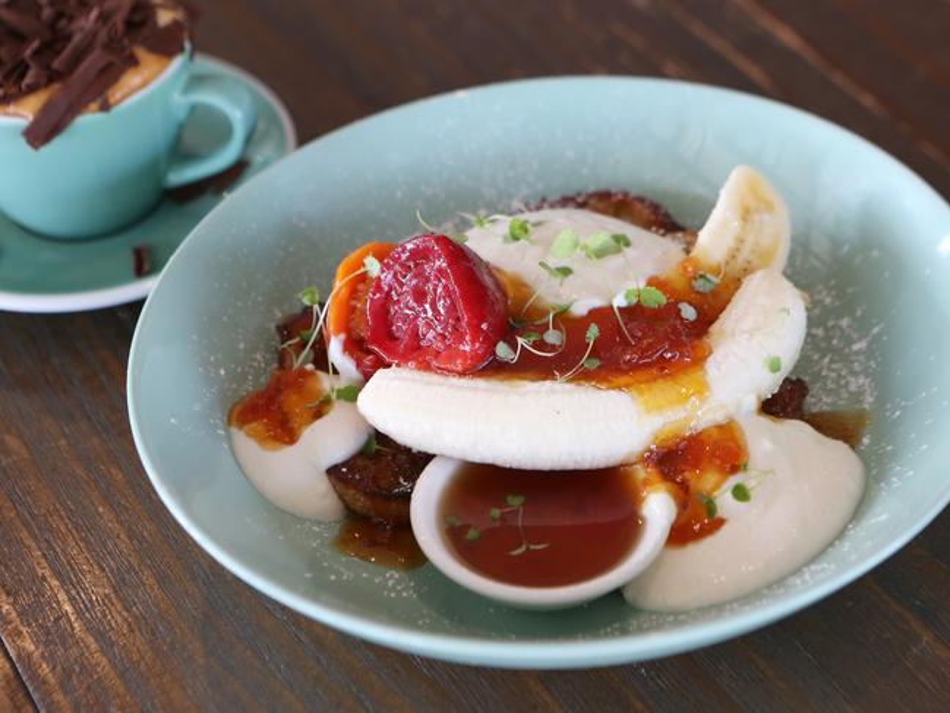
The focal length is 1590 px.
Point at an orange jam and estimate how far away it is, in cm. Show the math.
Pixel: (616, 337)
Edges: (479, 372), (719, 314)
Apparent span = √((719 − 479)² + (372 − 314)²) = 247 px
Physical span ≈ 7.7 cm
Depth = focal length × physical span ÷ apparent span = 1590 × 7.7 ÷ 247 = 49.6 cm
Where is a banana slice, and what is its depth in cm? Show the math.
Pixel: (590, 410)
Edges: (384, 432), (801, 344)
Apparent span = √((801 − 384)² + (432 − 344)²) = 426 px
Physical span ≈ 12.9 cm
Depth = focal length × physical span ÷ apparent span = 1590 × 12.9 ÷ 426 = 48.1 cm
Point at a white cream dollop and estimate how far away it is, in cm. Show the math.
Pixel: (764, 523)
Edges: (641, 608), (846, 447)
Apparent span = √((846 − 641)² + (608 − 447)²) = 261 px
Physical span ≈ 7.7 cm
Depth = focal length × physical span ÷ apparent span = 1590 × 7.7 ÷ 261 = 46.9 cm
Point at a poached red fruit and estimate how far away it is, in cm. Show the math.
Pixel: (435, 306)
Edges: (373, 283), (504, 334)
Apparent span = √((504 − 373)² + (334 − 283)²) = 141 px
Physical span ≈ 4.4 cm
Depth = focal length × physical span ÷ apparent span = 1590 × 4.4 ÷ 141 = 49.6 cm
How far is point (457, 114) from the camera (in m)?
0.611
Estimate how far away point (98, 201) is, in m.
0.616
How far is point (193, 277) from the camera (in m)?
0.539
